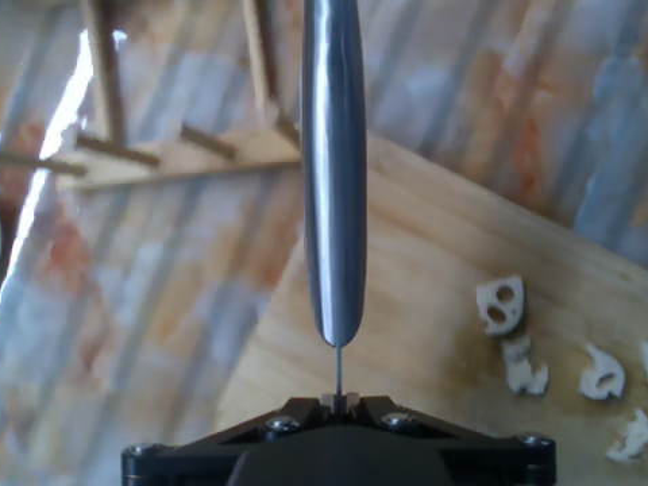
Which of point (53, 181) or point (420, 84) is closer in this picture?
point (420, 84)

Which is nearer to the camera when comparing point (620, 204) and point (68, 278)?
point (620, 204)

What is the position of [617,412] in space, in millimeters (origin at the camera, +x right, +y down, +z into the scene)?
(165, 95, 338)

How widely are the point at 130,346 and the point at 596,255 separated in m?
0.279

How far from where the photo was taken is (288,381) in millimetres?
356

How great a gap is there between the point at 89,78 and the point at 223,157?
0.098 m

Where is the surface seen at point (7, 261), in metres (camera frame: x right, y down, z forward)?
(-0.194, 0.011, 0.386)

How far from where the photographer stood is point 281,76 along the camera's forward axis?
364 mm

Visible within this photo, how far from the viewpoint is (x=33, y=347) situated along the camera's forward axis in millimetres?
387

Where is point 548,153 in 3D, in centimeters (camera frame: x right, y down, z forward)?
(13.1, -5.2, 35.0)

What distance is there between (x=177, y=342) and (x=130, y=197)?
0.092m

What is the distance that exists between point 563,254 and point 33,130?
32.3cm

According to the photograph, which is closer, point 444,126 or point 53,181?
point 444,126

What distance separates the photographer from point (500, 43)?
349mm

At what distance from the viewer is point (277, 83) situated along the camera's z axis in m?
0.364

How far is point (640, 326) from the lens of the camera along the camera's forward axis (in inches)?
13.13

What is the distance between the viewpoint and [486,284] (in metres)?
0.335

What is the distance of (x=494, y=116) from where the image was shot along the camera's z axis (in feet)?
1.154

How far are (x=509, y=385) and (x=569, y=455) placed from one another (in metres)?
0.052

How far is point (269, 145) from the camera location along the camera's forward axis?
0.360m

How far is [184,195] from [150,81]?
0.071 m
